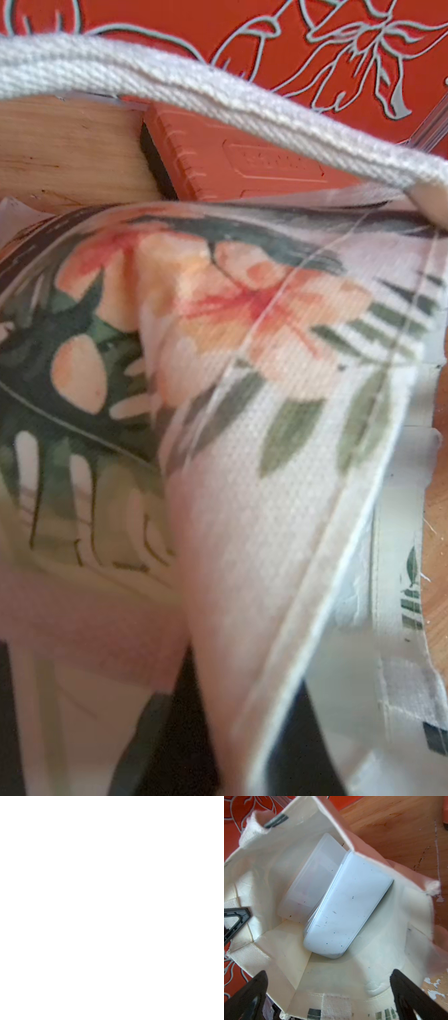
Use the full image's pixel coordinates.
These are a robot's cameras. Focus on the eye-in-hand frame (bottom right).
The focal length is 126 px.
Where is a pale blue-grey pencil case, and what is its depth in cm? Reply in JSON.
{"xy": [348, 912], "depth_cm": 22.7}
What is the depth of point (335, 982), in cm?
20.7
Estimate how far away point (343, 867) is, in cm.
19.9
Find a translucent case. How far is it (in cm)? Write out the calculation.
Pixel: (315, 877)
Endpoints: (289, 919), (337, 842)
Size in pixels = sqrt((337 - 289)^2 + (919 - 842)^2) = 91 px
Physical size: about 18.7 cm
Depth = focal length * physical size / size in pixels = 126 * 18.7 / 91 = 25.9 cm
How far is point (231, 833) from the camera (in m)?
0.482
